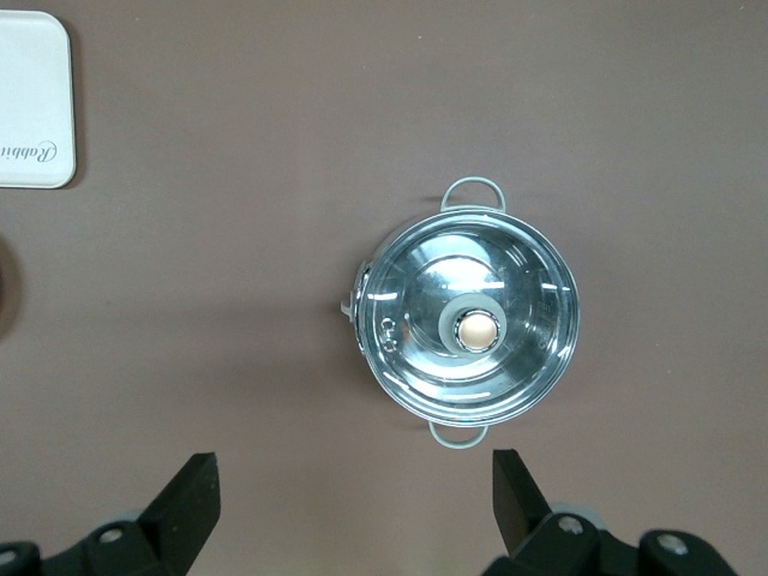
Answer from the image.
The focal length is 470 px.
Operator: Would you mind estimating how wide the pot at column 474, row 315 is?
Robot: About 23.9 centimeters.
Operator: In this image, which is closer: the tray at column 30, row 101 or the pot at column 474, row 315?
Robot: The pot.
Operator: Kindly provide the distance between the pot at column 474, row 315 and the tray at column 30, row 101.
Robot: About 63.4 centimeters.
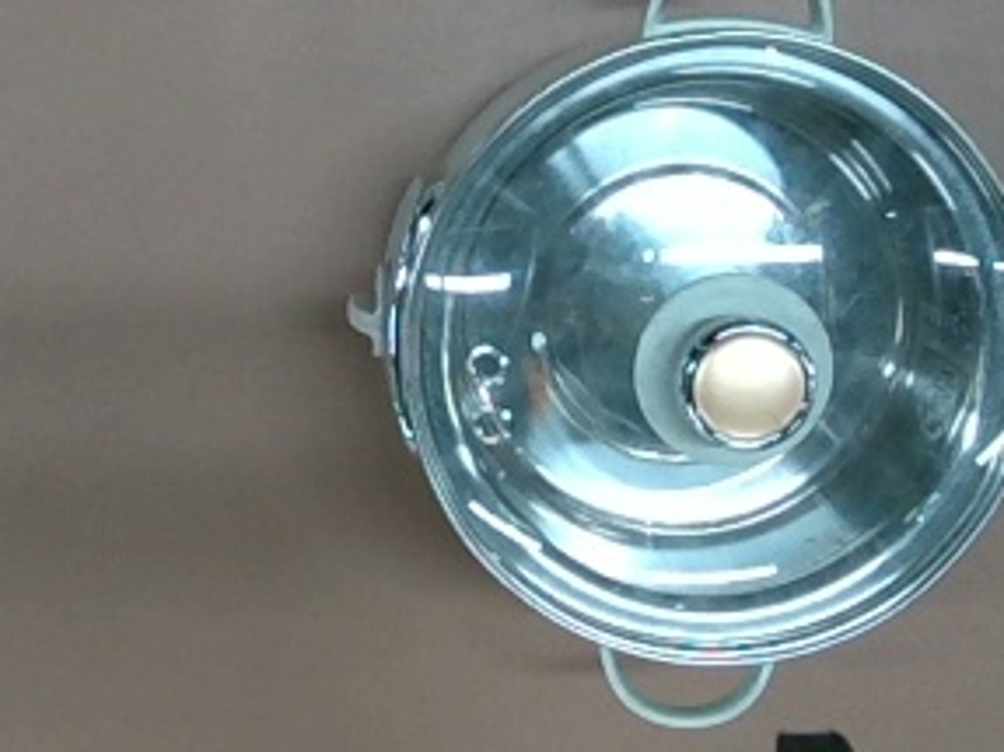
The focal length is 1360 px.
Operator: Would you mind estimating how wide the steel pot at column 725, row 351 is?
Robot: About 24.1 centimeters.
